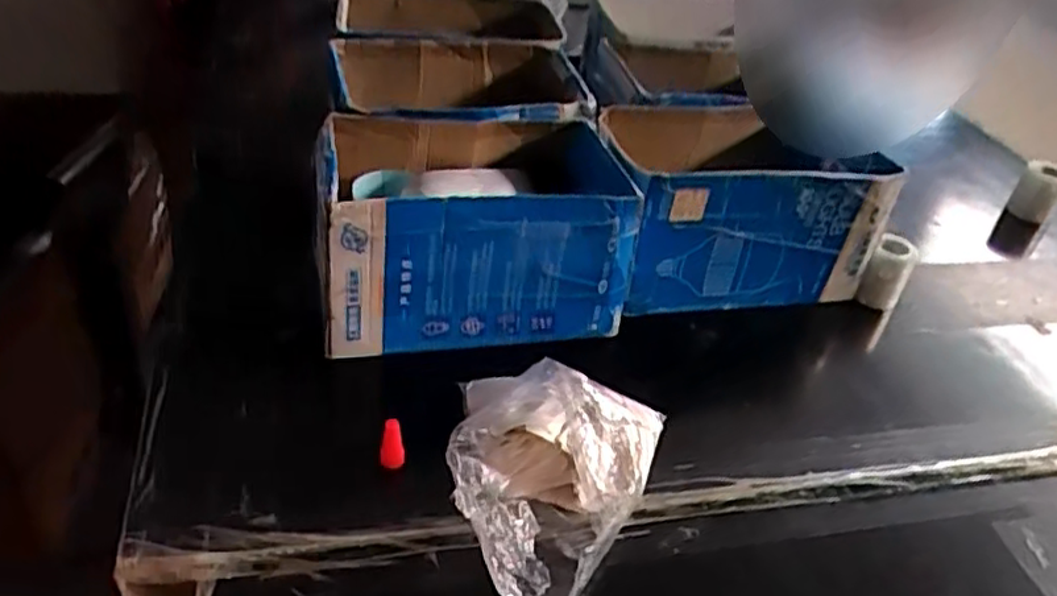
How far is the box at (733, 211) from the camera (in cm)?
84.4
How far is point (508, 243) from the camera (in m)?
0.69
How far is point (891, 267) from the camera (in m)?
0.83
